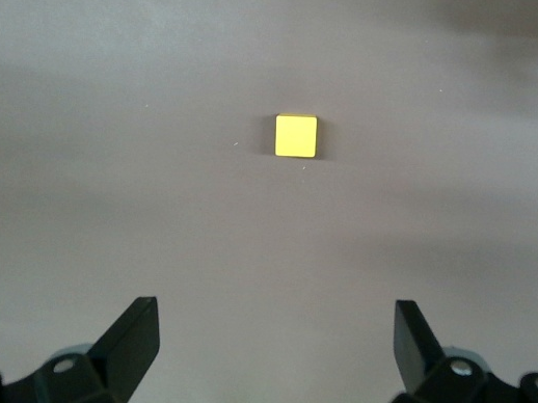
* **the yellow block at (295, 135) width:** 5.2 cm
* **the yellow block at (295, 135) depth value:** 50.5 cm
